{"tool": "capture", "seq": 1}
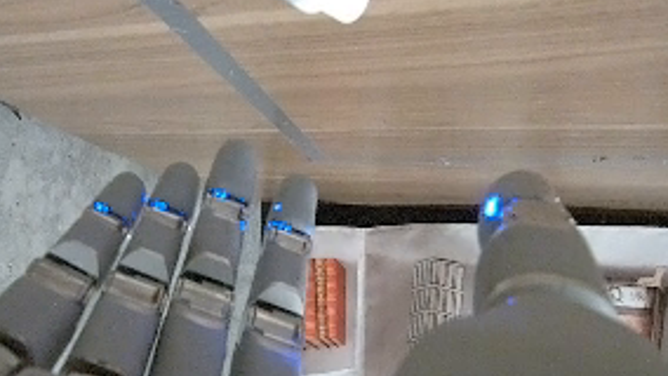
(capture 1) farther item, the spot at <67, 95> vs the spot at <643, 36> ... spot at <67, 95>
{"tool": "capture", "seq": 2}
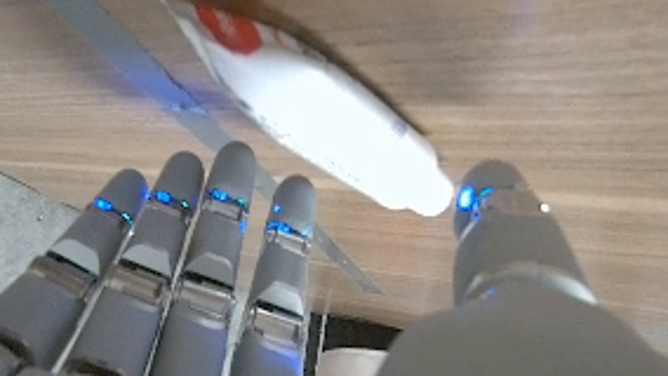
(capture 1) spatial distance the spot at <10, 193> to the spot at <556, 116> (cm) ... 42.0
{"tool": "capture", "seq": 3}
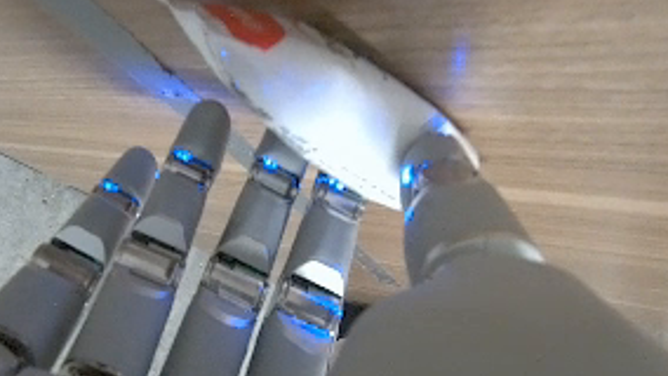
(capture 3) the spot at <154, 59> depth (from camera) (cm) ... 16.5
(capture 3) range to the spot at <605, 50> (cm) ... 12.3
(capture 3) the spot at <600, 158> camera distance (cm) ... 16.8
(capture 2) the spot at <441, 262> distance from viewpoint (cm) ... 34.3
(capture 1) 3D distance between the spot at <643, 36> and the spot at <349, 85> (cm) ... 14.1
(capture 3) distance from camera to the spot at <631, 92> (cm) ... 13.5
